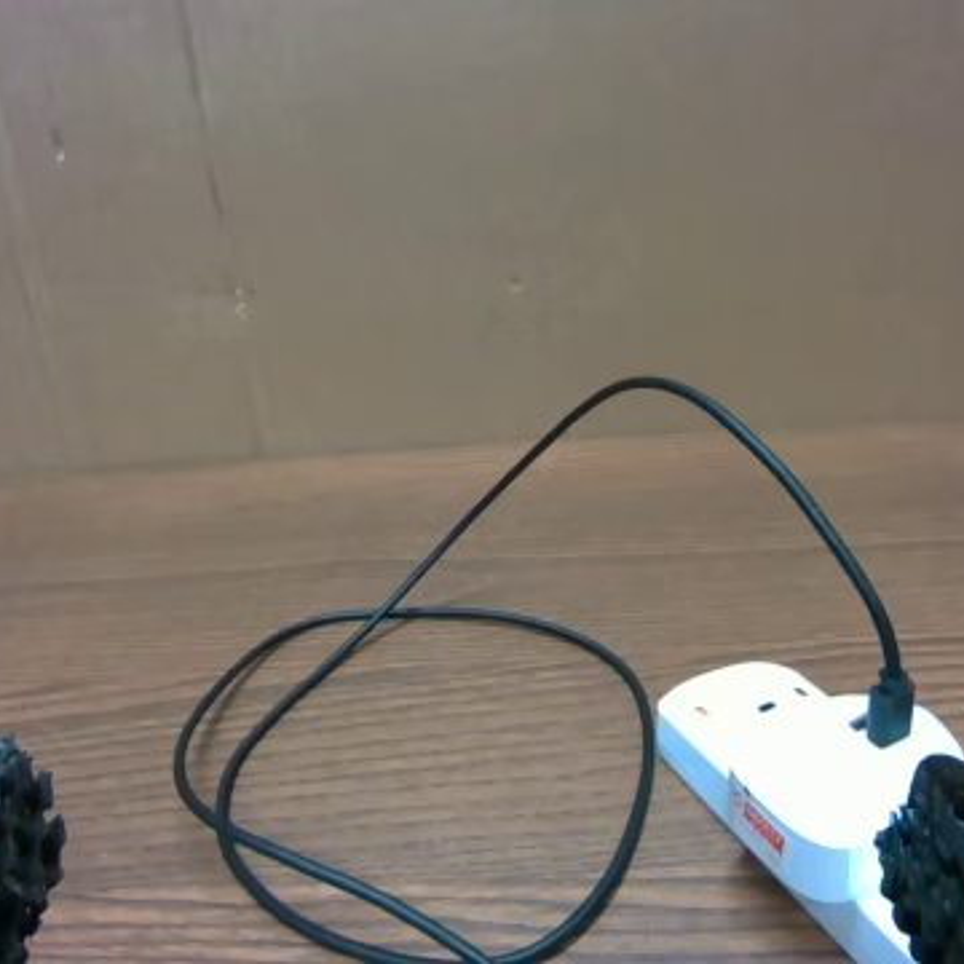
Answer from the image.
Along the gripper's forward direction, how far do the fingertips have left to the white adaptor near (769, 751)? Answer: The white adaptor near (769, 751) is 13.9 centimetres ahead.
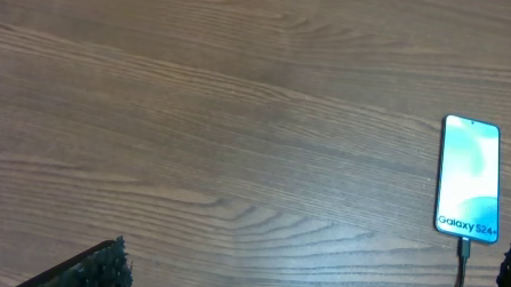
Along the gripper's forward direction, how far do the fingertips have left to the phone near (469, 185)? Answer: The phone near (469, 185) is 31.2 centimetres ahead.
